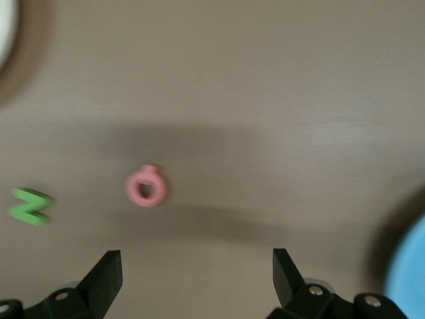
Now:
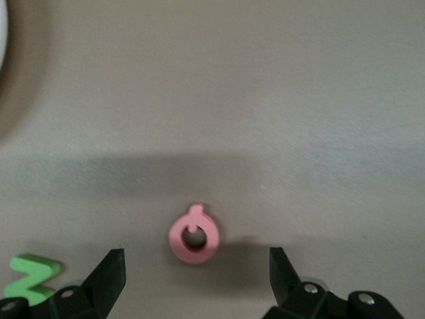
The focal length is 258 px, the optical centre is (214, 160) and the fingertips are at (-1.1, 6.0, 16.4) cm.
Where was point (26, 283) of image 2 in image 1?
[26, 208]
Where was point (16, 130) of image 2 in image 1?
[20, 94]
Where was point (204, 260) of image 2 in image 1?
[153, 205]
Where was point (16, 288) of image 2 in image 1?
[18, 210]
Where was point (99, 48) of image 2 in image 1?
[88, 36]
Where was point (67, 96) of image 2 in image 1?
[61, 72]
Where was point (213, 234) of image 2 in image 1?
[162, 188]
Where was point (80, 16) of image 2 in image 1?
[75, 9]
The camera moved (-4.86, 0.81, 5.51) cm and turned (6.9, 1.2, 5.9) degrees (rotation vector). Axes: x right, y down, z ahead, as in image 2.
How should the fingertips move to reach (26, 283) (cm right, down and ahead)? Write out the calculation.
In image 1: (26, 208)
Lens distortion: small
Without the rotation = (26, 208) rotated by (-6.9, -1.2, -5.9) degrees = (19, 263)
Shift in y = 263 - 283 = -20 px
Pixels from centre = 263 - 160 = 103 px
Depth = (focal length * move down - pixels from centre * move ahead) / shift = (258 * 0.81 - 103 * 5.51) / (-20) = (208.98 - 567.53) / (-20) = -358.55 / (-20) = 17.9 cm
Right of the camera ~ -13.2 cm
Down from the camera ~ 8.6 cm
From the fingertips = (right, down, depth) - fingertips = (-13.2, 8.6, 17.9) - (-1.1, 6.0, 16.4) = (-12.1, 2.6, 1.5) cm
Between the fingers? no
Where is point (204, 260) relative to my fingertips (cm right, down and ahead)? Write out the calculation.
In image 1: (153, 205)
Lens distortion: small
Without the rotation = (153, 205) rotated by (-6.9, -1.2, -5.9) degrees = (152, 245)
Shift in x = 152 - 204 = -52 px
Pixels from centre = 152 - 214 = -62 px
Depth = (focal length * move right - pixels from centre * move ahead) / shift = (258 * (-4.86) - (-62) * 5.51) / (-52) = (-1253.88 - (-341.62)) / (-52) = -912.26 / (-52) = 17.5 cm
Right of the camera = (x - centre x) * depth / focal length = (204 - 214) * 17.5 / 258 = -0.7 cm
Down from the camera = (y - centre y) * depth / focal length = (260 - 160) * 17.5 / 258 = 6.8 cm
From the fingertips = (right, down, depth) - fingertips = (-0.7, 6.8, 17.5) - (-1.1, 6.0, 16.4) = (0.4, 0.8, 1.1) cm
Between the fingers? maybe
